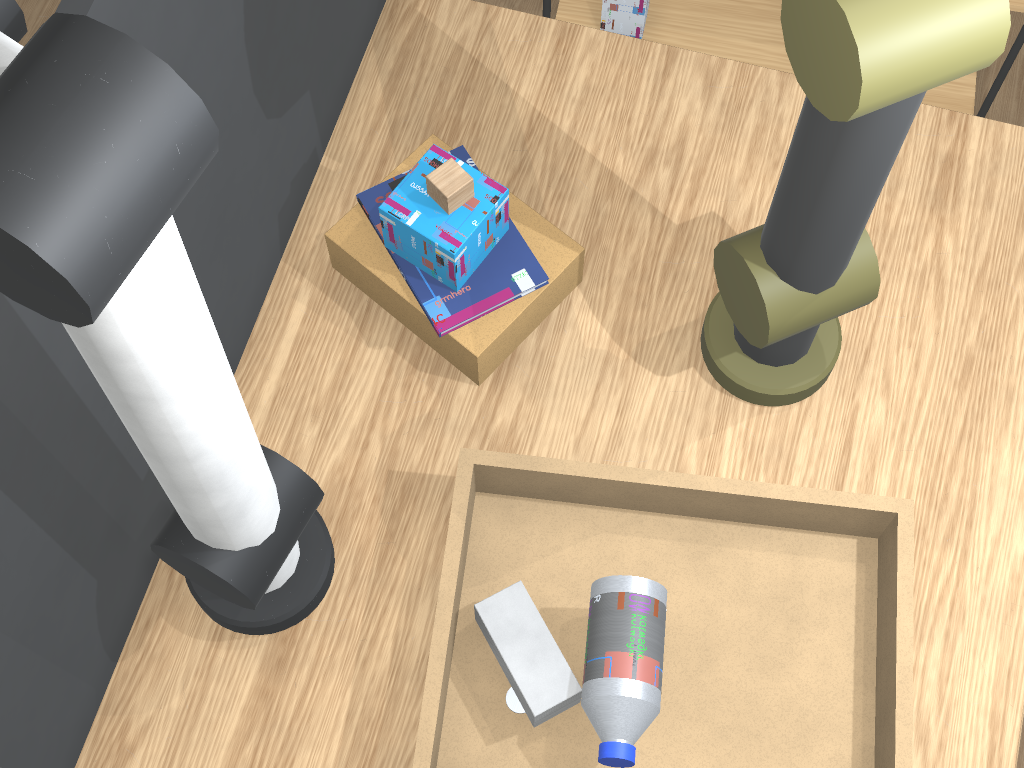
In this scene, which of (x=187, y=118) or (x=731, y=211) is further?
(x=731, y=211)

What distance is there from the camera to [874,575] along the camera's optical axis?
4.158 feet

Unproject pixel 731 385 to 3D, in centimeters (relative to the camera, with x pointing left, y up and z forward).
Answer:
(-20.8, -0.1, 132.6)

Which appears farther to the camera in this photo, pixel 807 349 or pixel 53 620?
pixel 807 349

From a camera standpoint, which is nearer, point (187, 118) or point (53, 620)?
point (187, 118)

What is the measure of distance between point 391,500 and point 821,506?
0.391m

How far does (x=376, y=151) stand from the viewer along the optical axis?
1459mm

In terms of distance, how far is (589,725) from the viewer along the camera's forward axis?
1.212 metres

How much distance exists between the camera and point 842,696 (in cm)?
122.2

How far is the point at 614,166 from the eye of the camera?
145.1 cm

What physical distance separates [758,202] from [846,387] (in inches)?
8.63

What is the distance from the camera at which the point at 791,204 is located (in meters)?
1.087

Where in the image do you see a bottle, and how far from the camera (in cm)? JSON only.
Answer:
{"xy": [623, 663], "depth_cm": 114.4}

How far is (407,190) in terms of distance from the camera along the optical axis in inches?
49.86

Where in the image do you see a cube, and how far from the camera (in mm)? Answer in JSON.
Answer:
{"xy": [450, 186], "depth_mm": 1233}

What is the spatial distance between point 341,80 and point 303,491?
50.6 centimetres

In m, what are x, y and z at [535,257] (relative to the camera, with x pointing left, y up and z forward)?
(-0.022, 0.119, 1.320)

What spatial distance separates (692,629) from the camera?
1247 millimetres

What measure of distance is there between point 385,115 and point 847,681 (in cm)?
73.7
